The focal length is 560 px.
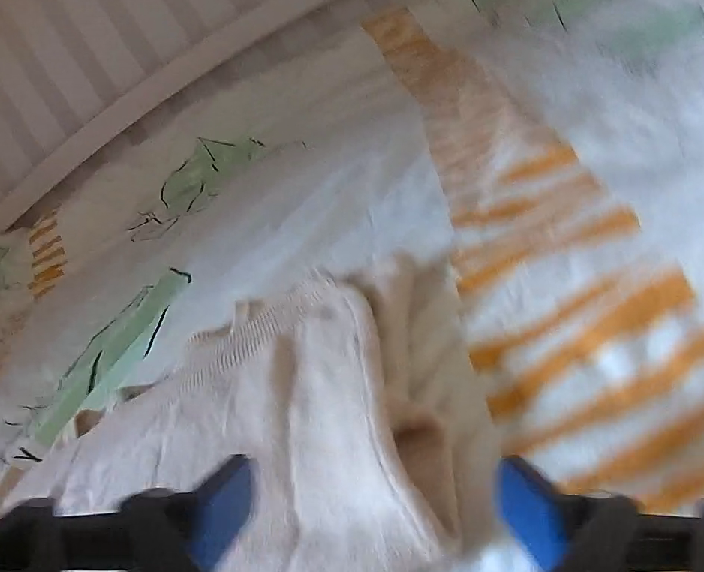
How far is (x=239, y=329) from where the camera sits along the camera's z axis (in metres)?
0.360

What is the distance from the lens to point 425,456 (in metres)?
0.194

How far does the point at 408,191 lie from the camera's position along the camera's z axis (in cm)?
43.3

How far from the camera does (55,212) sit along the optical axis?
41.77 inches

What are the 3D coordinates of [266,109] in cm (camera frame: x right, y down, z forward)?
(-15.8, -32.6, 99.3)

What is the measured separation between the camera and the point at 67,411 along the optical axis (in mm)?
467

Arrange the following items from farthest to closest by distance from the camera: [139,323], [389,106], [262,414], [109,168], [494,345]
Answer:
[109,168]
[389,106]
[139,323]
[262,414]
[494,345]

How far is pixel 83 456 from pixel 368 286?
224 millimetres

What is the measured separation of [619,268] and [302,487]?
15.9cm

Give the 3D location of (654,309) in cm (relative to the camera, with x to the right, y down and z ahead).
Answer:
(11.3, 0.7, 18.7)

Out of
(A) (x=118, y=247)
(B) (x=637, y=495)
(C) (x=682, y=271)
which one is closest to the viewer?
(B) (x=637, y=495)

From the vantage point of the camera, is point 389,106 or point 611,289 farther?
point 389,106

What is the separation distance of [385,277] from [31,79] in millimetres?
1192

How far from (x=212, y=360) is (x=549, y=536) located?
27.5 centimetres

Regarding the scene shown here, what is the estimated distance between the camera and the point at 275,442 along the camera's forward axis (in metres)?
0.243

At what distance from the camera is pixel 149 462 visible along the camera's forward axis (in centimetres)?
28.0

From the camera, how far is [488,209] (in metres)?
0.325

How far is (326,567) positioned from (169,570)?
0.124 m

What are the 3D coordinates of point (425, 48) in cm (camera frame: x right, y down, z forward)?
(12.2, -41.4, 90.8)

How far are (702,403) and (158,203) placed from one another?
0.985 meters

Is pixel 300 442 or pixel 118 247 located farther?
pixel 118 247

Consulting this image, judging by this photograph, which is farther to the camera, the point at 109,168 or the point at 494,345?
the point at 109,168

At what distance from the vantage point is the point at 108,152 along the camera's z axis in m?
1.140
